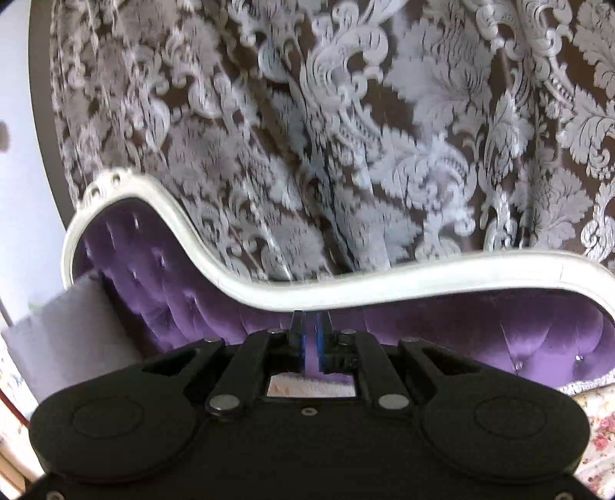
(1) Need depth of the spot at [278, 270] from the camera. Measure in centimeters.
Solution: 55.9 cm
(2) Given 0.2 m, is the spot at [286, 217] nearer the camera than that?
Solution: No
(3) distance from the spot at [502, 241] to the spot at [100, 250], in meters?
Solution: 0.852 m
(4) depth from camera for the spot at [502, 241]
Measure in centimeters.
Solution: 31.5 cm
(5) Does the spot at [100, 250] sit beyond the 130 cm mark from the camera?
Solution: No
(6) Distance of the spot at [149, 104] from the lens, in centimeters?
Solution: 41.9 cm
